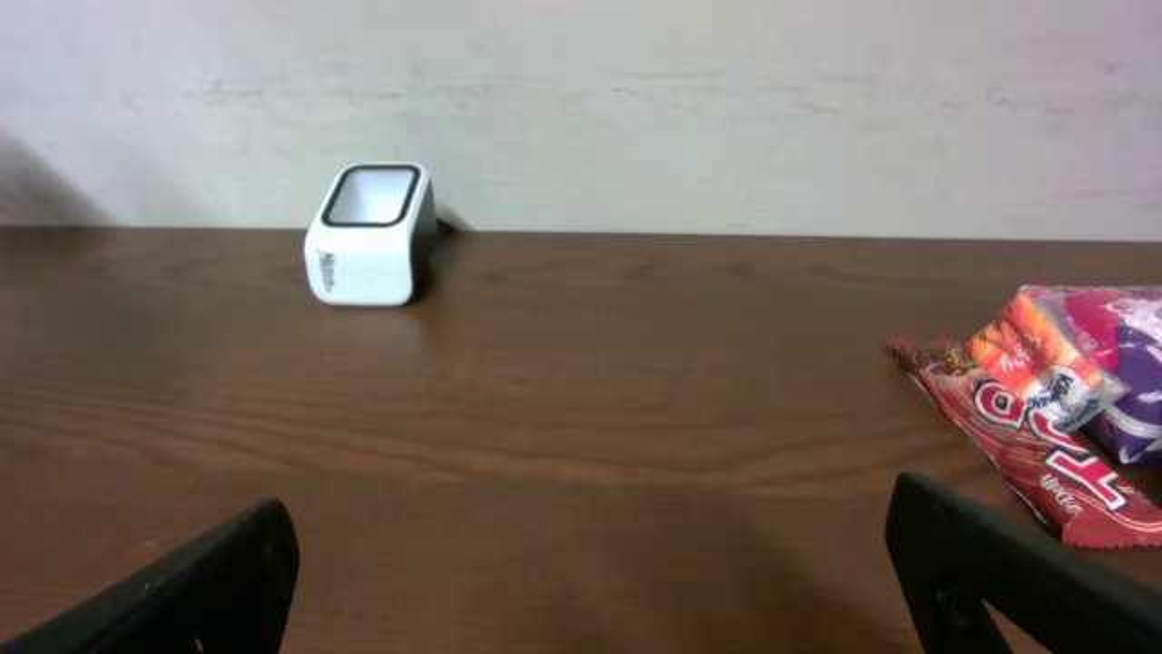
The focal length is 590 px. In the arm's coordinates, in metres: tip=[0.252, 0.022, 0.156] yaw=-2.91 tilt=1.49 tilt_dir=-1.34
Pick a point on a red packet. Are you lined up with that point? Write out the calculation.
Red packet: pixel (1083, 500)
Where the gripper would land if it went straight down: below the picture
Offset right in the picture ≈ 0.238 m
Offset up in the picture ≈ 0.137 m
Picture right, in the arm's axes = (cos(yaw), sin(yaw)) = (cos(-2.91), sin(-2.91)) = (-0.973, -0.230)
Picture up, in the arm's axes = (-sin(yaw), cos(yaw)) = (0.230, -0.973)
Move = offset right * picture right + offset up * picture up = 0.238 * (-0.973, -0.230) + 0.137 * (0.230, -0.973) = (-0.200, -0.188) m
Goal = tip + move = (0.252, 0.022) + (-0.200, -0.188) = (0.052, -0.166) m
Length of the move = sqrt((-0.200)^2 + (-0.188)^2) = 0.274 m
Lined up (within 0.02 m)? 0.274 >= 0.02, so no
